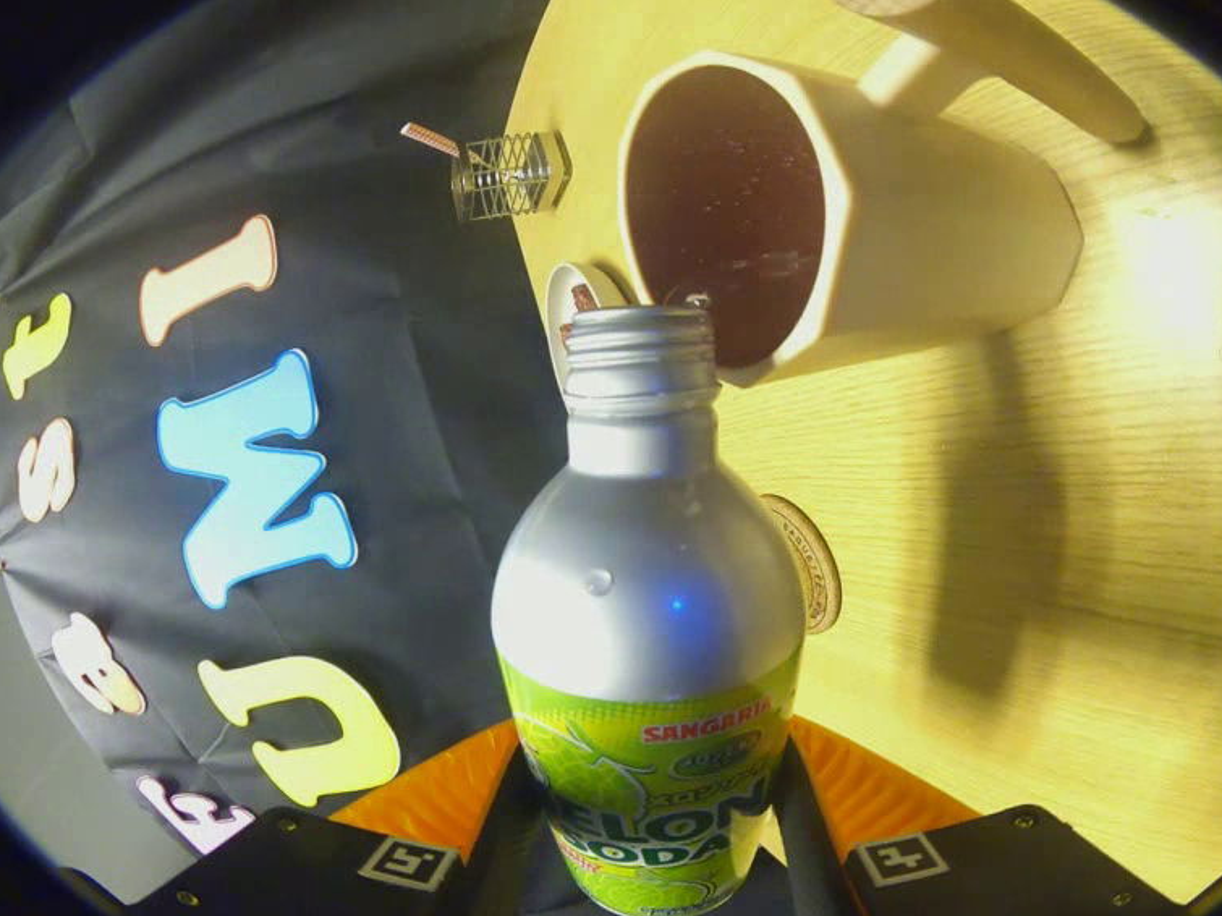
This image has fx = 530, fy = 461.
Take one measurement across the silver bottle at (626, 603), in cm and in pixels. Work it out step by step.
Real size ≈ 5.9 cm
Opposite edges: (499, 570), (800, 648)
Size in the image = √((800 − 499)² + (648 − 570)²) = 311 px
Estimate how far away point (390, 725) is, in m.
0.65
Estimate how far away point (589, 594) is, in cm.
8.5
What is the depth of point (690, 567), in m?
0.09
